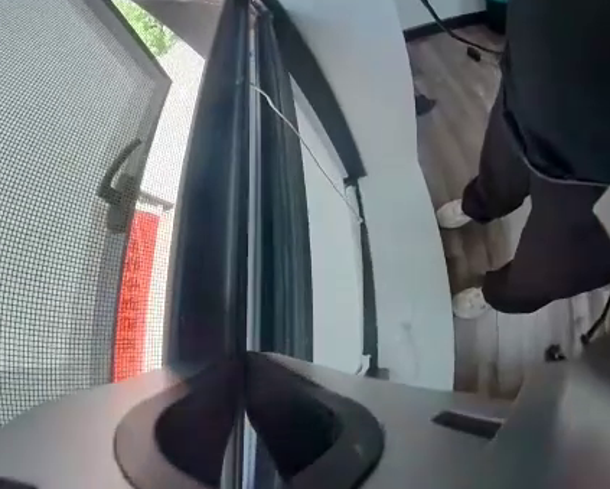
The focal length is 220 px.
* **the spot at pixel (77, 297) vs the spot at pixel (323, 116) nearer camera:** spot at pixel (77, 297)
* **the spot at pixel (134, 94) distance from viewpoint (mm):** 341
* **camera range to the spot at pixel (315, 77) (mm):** 570
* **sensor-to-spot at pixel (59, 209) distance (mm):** 191
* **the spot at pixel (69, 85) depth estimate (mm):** 180
